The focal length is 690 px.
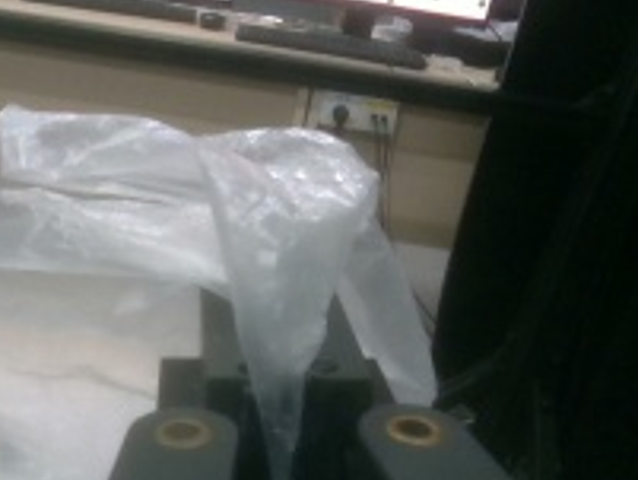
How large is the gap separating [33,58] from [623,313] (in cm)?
132.2

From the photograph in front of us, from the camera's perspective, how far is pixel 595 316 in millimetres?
1310

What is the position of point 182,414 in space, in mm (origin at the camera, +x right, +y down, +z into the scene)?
(-15, 19, 72)

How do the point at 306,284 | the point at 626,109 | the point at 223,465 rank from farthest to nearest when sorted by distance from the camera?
the point at 626,109
the point at 306,284
the point at 223,465

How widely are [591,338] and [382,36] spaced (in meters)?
1.023

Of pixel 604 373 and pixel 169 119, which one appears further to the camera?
pixel 169 119

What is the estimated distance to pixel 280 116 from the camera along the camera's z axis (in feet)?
5.542

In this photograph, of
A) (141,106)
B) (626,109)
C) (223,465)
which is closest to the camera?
(223,465)

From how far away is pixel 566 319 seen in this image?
1337 mm

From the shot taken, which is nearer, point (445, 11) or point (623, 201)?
point (623, 201)

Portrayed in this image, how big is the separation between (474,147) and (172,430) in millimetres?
1705

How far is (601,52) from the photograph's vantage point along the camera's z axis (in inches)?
49.24

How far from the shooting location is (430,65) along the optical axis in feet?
5.759

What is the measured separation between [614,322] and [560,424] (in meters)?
0.235

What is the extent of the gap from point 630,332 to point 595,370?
0.110 m

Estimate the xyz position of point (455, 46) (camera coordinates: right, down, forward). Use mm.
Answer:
(348, -509, 1934)

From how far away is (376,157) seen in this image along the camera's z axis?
1.718 m

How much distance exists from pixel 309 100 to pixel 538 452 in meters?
0.899

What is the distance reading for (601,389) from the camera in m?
1.294

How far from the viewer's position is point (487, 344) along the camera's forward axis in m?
1.505

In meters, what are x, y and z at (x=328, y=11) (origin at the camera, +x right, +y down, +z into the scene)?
(0.018, -0.633, 1.979)

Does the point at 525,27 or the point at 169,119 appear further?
the point at 169,119

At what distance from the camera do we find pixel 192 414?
72 millimetres
